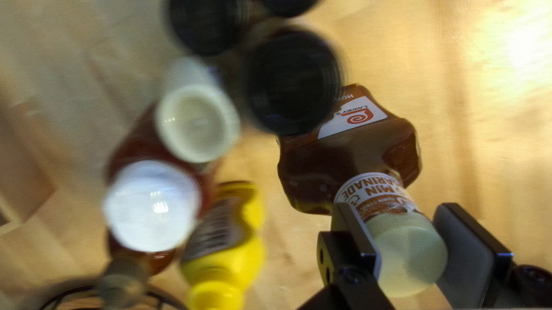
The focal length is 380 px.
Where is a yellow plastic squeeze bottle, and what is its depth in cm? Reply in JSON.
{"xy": [221, 261], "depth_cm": 27.9}
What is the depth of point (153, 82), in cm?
32.6
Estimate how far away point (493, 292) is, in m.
0.119
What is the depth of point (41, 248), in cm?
42.5
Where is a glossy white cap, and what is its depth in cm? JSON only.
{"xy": [152, 202], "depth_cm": 21.3}
